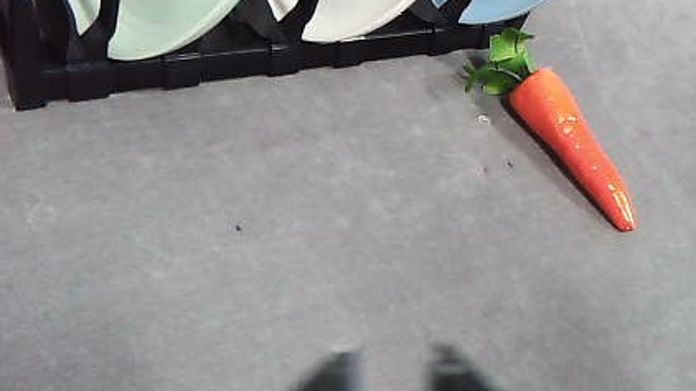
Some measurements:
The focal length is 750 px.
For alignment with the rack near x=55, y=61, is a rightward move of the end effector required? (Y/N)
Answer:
N
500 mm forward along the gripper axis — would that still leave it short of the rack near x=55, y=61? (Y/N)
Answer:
N
